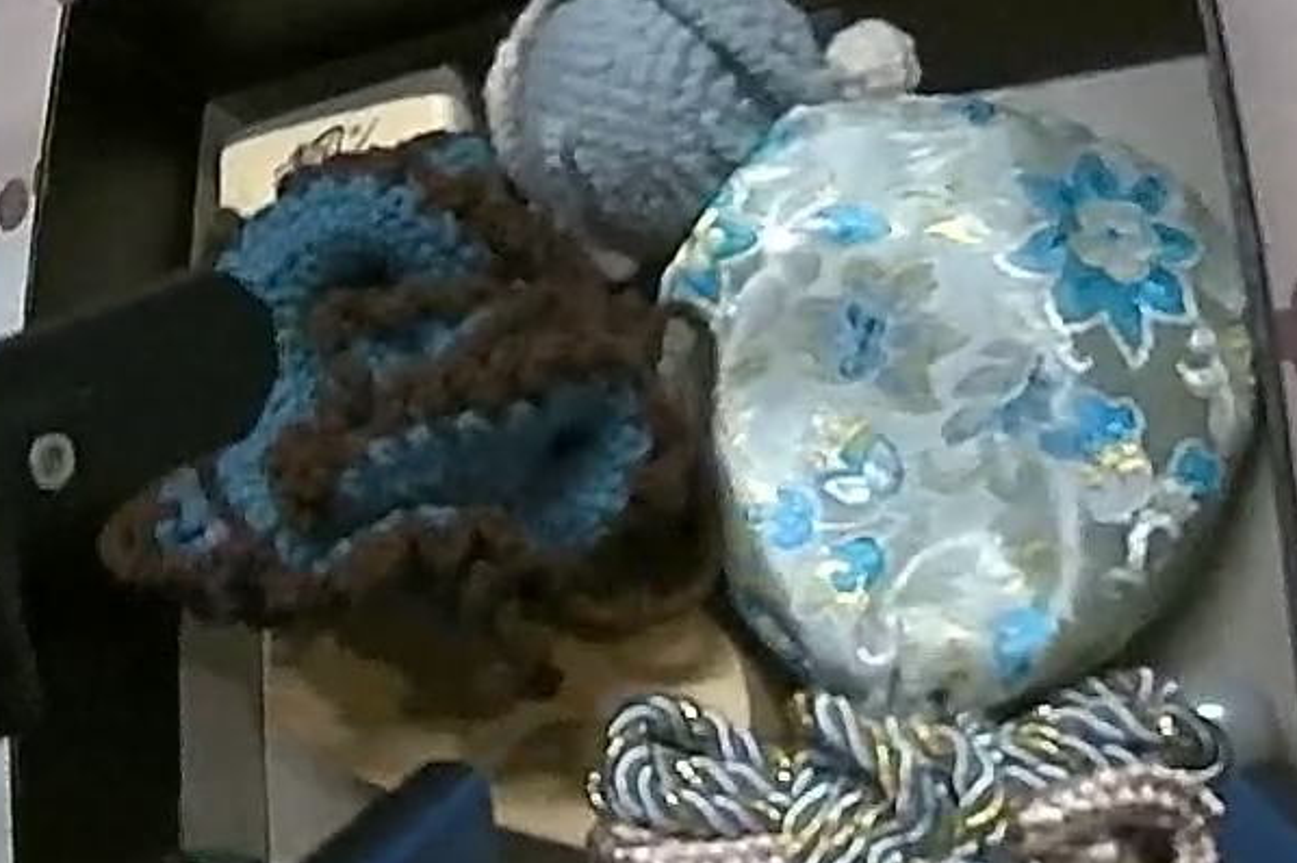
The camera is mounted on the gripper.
Should the blue floral pouch be slid right or left to be centred horizontally, assuming the camera doesn't move?
left
To reach the blue floral pouch, does the grey crochet ball need to go left or right, judging by the image?
right
With respect to the picture, does the grey crochet ball head down or up to reach the blue floral pouch?
down
Hey, quick question: would the blue floral pouch be too wide for the gripper if the fingers open to 10 cm? True or false?
false
